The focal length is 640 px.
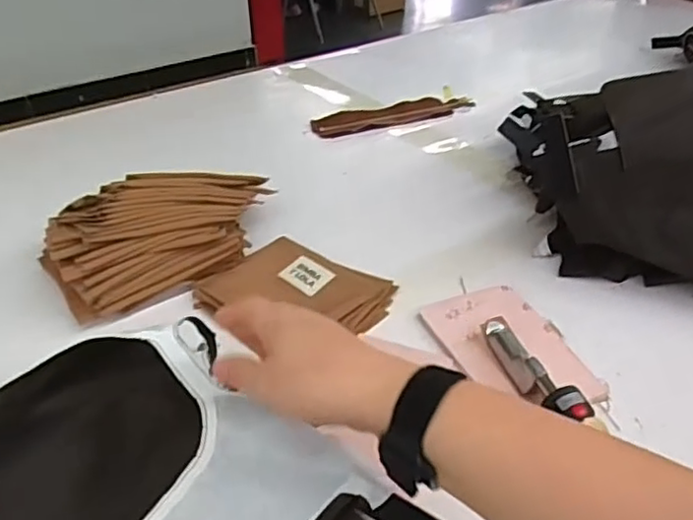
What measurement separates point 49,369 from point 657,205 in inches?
24.18

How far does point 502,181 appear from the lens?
943 millimetres

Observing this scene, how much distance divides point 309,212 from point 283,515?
0.554 m

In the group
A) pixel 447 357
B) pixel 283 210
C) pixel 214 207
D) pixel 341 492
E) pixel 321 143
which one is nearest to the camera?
pixel 341 492

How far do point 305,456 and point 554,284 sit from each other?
421mm

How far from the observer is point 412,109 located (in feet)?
3.856

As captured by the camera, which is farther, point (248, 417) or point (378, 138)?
point (378, 138)

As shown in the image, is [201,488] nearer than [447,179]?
Yes

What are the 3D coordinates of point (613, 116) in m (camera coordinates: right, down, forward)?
(0.289, -0.155, 0.695)

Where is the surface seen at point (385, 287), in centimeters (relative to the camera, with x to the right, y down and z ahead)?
(4.4, 3.0, 72.1)

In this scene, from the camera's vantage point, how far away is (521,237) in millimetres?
811

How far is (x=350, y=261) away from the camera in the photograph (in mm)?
789

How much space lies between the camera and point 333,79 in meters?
1.482

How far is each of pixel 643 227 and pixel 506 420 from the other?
1.606 feet

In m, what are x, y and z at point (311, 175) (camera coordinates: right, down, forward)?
(-0.055, -0.133, 1.013)

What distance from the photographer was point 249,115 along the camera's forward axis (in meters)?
1.149

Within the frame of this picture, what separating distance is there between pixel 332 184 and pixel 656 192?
465 millimetres

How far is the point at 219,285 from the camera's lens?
2.436 feet

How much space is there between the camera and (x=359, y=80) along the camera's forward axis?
149.2 cm

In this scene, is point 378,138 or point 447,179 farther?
point 378,138

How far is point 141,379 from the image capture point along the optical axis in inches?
19.81

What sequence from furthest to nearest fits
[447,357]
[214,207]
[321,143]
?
[321,143]
[214,207]
[447,357]

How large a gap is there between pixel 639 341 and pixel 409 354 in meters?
0.239
